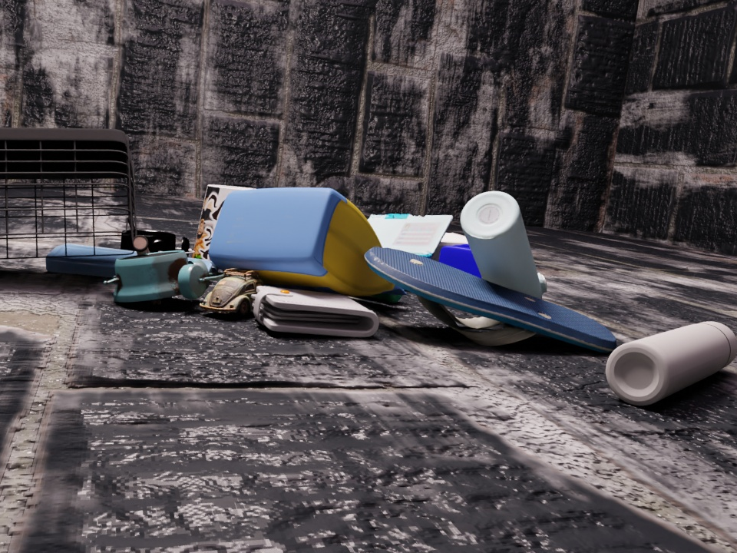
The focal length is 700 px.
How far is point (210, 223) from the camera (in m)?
1.056
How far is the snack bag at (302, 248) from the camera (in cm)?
85.2
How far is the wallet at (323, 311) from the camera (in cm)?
74.5
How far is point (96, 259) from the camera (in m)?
0.932
